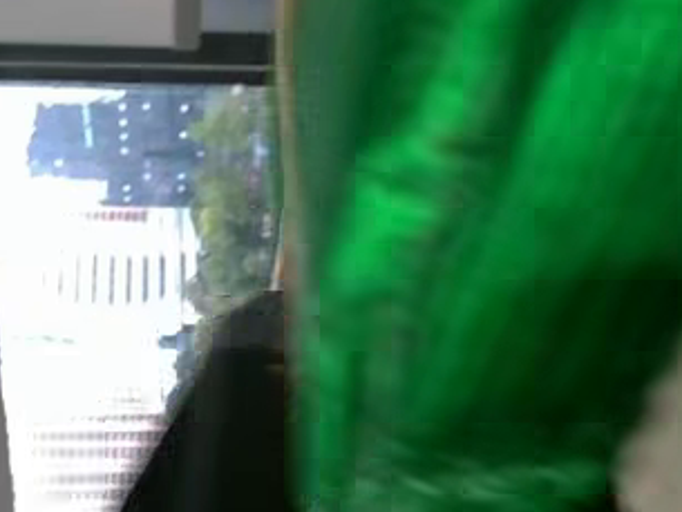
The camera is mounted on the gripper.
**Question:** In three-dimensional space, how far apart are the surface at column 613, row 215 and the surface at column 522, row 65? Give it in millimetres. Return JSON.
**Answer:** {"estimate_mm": 11}

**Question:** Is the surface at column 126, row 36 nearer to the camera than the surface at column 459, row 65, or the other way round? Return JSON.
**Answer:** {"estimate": "surface at column 459, row 65"}

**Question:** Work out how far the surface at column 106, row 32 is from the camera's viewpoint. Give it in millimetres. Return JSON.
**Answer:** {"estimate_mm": 958}

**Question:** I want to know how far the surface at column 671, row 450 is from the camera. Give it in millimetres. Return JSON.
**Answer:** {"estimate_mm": 66}

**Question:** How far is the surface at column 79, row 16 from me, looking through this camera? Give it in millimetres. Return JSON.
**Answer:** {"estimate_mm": 940}

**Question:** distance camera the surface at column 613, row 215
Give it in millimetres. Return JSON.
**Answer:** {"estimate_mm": 55}

